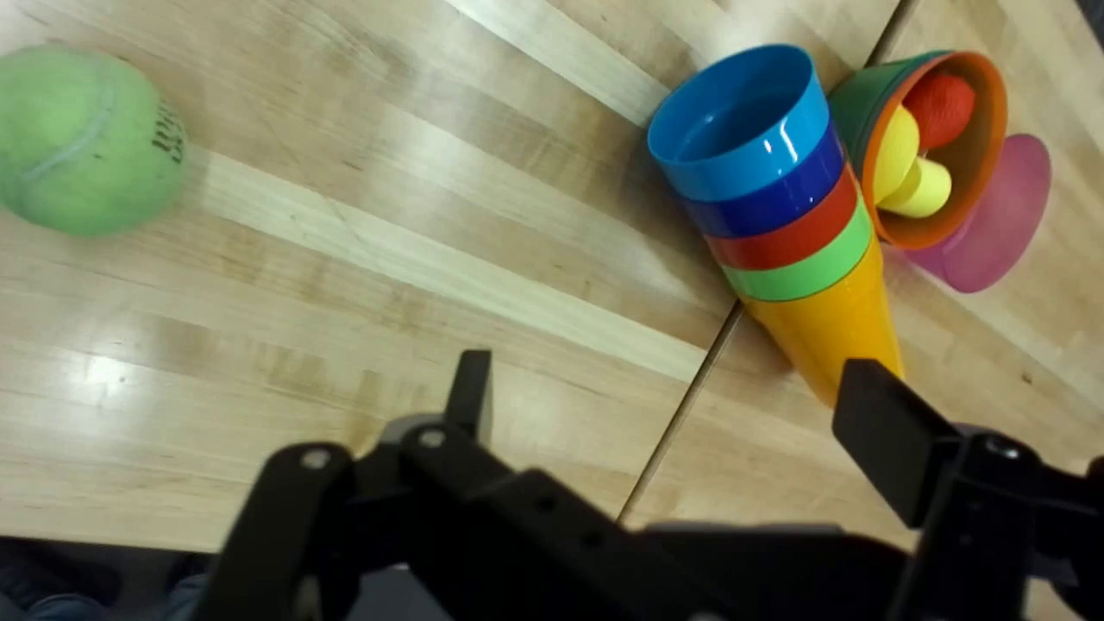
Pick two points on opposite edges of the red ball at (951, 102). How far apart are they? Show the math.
Physical size ≈ 4.0 cm
Opposite edges: (913, 117), (975, 94)
Size in the image = √((975 - 913)² + (117 - 94)²) = 66 px
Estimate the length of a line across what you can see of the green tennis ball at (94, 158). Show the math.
Physical size ≈ 6.1 cm
Opposite edges: (94, 51), (94, 235)
Size in the image = 235 - 51 = 184 px
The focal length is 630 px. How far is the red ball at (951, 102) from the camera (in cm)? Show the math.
Distance = focal length × physical size / size in the image = 630 × 4.0 / 66 = 38.2 cm
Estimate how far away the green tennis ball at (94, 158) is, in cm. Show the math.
Distance = focal length × physical size / size in the image = 630 × 6.1 / 184 = 20.9 cm
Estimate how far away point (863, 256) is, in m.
0.35
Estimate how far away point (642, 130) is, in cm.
35.9
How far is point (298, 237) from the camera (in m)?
0.30
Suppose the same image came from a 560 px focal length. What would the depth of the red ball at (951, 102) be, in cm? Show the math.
Distance = focal length × physical size / size in the image = 560 × 4.0 / 66 = 33.9 cm
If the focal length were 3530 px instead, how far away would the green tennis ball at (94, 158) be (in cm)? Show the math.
Distance = focal length × physical size / size in the image = 3530 × 6.1 / 184 = 117.0 cm
